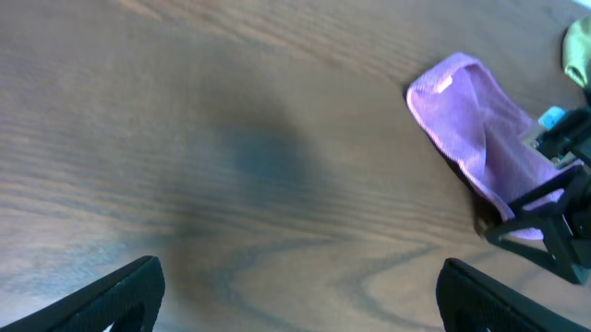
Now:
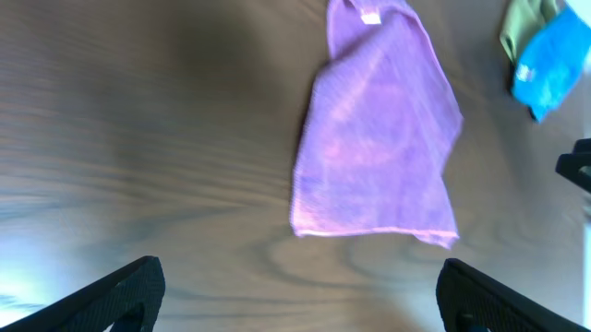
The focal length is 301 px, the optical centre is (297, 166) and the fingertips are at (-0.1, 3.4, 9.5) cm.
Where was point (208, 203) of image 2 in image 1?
[297, 235]
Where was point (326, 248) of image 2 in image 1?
[422, 285]
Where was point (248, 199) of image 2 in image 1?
[339, 232]
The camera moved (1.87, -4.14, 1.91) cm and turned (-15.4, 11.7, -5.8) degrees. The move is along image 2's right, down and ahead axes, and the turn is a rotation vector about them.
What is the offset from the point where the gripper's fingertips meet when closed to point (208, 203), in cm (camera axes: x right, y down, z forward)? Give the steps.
Match in image 1: (297, 235)
Lens distortion: small
Corrected for the turn = (297, 235) rotated by (15.4, -11.7, 5.8) degrees = (232, 150)
Disparity in y = 150 - 203 = -53 px
Pixels from centre = 150 - 166 = -16 px
Depth = (focal length · move down - pixels from centre · move ahead) / disparity = (301 · (-4.14) - (-16) · 1.91) / (-53) = (-1246.14 - (-30.56)) / (-53) = -1215.58 / (-53) = 22.9 cm
Right of the camera = (x - centre x) · depth / focal length = (208 - 297) · 22.9 / 301 = -6.8 cm
Down from the camera = (y - centre y) · depth / focal length = (203 - 166) · 22.9 / 301 = 2.8 cm
Offset = (right, down, depth) - fingertips = (-6.8, 2.8, 22.9) - (-0.1, 3.4, 9.5) = (-6.7, -0.6, 13.4) cm
Between the fingers? no
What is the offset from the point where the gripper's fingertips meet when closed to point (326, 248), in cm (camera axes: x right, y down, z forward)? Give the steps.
Match in image 1: (422, 285)
Lens distortion: small
Corrected for the turn = (422, 285) rotated by (15.4, -11.7, 5.8) degrees = (342, 202)
Disparity in y = 202 - 248 = -46 px
Pixels from centre = 202 - 166 = 36 px
Depth = (focal length · move down - pixels from centre · move ahead) / disparity = (301 · (-4.14) - 36 · 1.91) / (-46) = (-1246.14 - 68.76) / (-46) = -1314.9 / (-46) = 28.6 cm
Right of the camera = (x - centre x) · depth / focal length = (326 - 297) · 28.6 / 301 = 2.8 cm
Down from the camera = (y - centre y) · depth / focal length = (248 - 166) · 28.6 / 301 = 7.8 cm
Offset = (right, down, depth) - fingertips = (2.8, 7.8, 28.6) - (-0.1, 3.4, 9.5) = (2.9, 4.4, 19.1) cm
Between the fingers? no
